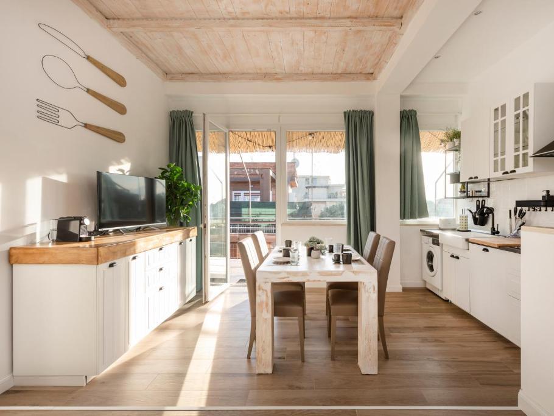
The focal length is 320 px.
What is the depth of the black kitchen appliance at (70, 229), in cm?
243.6
